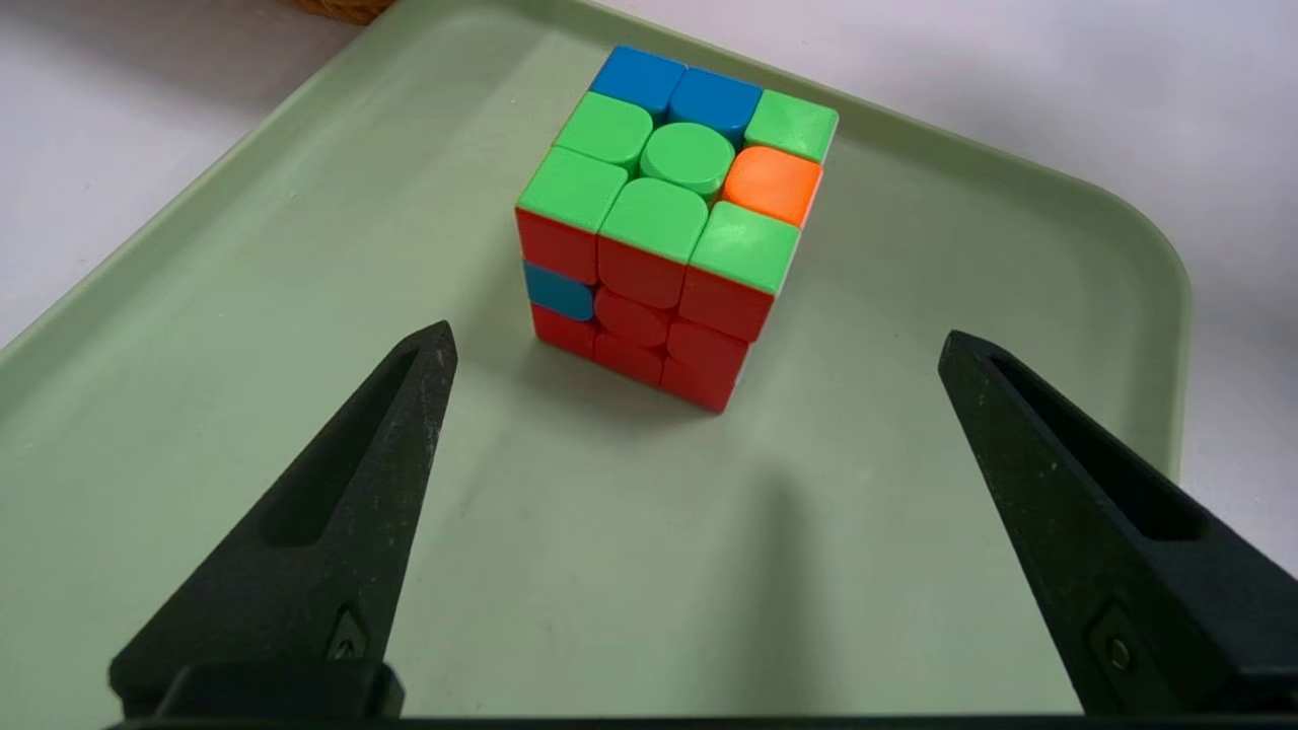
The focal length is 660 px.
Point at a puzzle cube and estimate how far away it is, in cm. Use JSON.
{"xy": [669, 194], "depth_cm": 13.2}
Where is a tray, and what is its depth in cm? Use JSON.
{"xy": [682, 561], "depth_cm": 15.4}
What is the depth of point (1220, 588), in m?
0.068
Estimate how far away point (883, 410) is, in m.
0.176
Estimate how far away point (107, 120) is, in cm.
21.4
